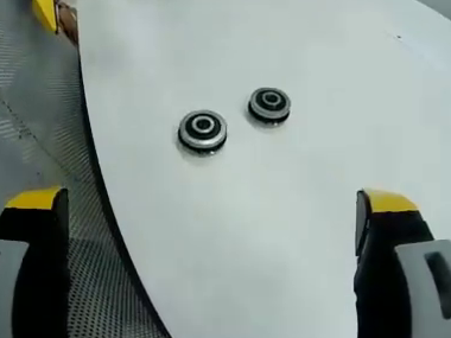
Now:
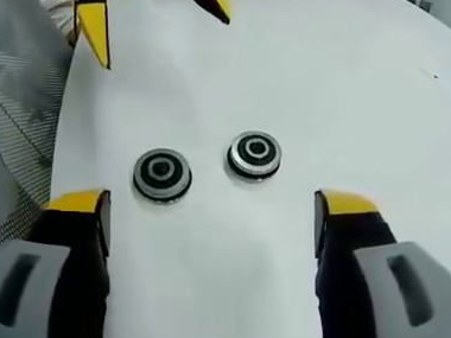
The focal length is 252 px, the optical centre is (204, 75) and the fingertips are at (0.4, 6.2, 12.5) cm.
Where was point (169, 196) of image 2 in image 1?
[214, 145]
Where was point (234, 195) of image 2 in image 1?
[259, 138]
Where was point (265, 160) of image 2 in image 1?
[279, 107]
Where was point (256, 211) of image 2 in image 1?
[282, 147]
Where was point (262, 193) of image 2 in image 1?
[282, 135]
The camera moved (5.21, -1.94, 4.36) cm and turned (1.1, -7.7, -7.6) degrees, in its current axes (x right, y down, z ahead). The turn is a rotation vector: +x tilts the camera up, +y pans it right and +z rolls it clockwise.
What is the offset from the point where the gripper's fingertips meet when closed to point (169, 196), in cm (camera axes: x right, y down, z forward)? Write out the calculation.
Match in image 1: (214, 145)
Lens distortion: noticeable, but triangulation still works here
Without the rotation = (214, 145) rotated by (-1.1, 7.7, 7.6) degrees = (238, 154)
Disparity in x = 238 - 169 = 69 px
Pixels from centre = 238 - 204 = 34 px
Depth = (focal length * move right - pixels from centre * move ahead) / disparity = (252 * 5.21 - 34 * 4.36) / 69 = (1312.92 - 148.24) / 69 = 1164.68 / 69 = 16.9 cm
Right of the camera ~ -2.5 cm
Down from the camera ~ 9.0 cm
From the fingertips = (right, down, depth) - fingertips = (-2.5, 9.0, 16.9) - (0.4, 6.2, 12.5) = (-2.9, 2.8, 4.4) cm
Is that point where the fingertips would close? no
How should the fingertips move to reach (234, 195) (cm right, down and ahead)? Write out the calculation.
Match in image 1: (259, 138)
Lens distortion: noticeable, but triangulation still works here
Without the rotation = (259, 138) rotated by (-1.1, 7.7, 7.6) degrees = (286, 155)
Disparity in x = 286 - 234 = 52 px
Pixels from centre = 286 - 204 = 82 px
Depth = (focal length * move right - pixels from centre * move ahead) / disparity = (252 * 5.21 - 82 * 4.36) / 52 = (1312.92 - 357.52) / 52 = 955.4 / 52 = 18.4 cm
Right of the camera ~ 2.4 cm
Down from the camera ~ 9.6 cm
From the fingertips = (right, down, depth) - fingertips = (2.4, 9.6, 18.4) - (0.4, 6.2, 12.5) = (2.0, 3.4, 5.9) cm
Is that point where the fingertips would close? no
